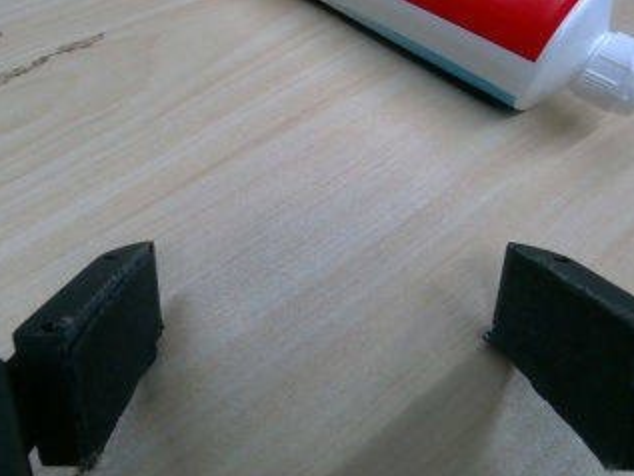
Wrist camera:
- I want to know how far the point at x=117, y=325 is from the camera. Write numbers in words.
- Seven centimetres.
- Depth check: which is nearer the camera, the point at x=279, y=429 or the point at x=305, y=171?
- The point at x=279, y=429.
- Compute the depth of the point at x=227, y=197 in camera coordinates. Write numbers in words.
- Twelve centimetres.
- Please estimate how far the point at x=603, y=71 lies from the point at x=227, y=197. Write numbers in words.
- Eleven centimetres.
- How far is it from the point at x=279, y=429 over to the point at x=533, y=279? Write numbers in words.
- Six centimetres.
